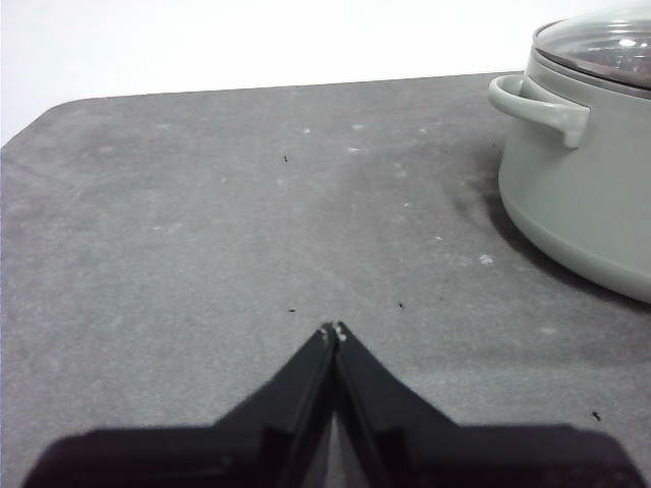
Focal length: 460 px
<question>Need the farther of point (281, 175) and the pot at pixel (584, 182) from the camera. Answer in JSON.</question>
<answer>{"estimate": "point (281, 175)"}</answer>
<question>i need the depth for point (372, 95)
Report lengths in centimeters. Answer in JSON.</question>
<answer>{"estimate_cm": 68.3}</answer>
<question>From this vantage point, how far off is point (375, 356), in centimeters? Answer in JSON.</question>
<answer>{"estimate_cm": 27.3}</answer>
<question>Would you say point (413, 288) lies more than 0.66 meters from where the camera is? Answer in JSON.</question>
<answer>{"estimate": false}</answer>
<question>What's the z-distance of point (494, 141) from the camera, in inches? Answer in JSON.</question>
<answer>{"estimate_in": 20.7}</answer>
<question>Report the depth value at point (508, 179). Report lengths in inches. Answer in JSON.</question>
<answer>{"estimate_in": 14.0}</answer>
